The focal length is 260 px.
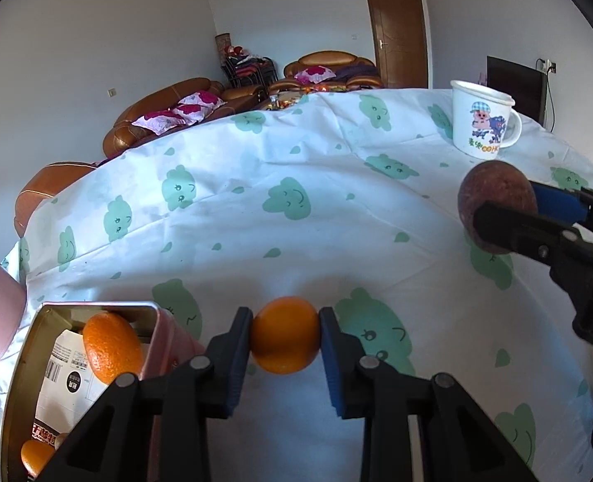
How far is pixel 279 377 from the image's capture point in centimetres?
12.2

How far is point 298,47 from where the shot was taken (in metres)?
3.25

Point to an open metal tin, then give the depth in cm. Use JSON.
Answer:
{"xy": [98, 304], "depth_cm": 11.6}

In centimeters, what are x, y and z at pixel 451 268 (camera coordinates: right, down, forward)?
(11.1, 1.8, 15.5)

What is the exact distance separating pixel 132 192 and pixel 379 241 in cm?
29.1

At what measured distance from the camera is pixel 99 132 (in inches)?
70.93

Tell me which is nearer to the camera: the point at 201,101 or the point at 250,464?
the point at 250,464

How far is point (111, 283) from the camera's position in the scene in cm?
19.0

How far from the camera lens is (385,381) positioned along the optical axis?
0.07 m

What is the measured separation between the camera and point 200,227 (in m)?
0.23

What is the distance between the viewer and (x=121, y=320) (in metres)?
0.12

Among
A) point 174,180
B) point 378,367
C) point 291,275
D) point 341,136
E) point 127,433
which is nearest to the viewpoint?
point 127,433

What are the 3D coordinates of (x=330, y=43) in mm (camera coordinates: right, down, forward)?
(579, -3165, 3109)

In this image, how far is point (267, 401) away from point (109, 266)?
0.708 feet

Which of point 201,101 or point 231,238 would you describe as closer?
point 231,238

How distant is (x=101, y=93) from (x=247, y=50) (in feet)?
8.89

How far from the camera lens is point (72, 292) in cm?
18.0

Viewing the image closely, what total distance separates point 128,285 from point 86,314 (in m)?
0.07
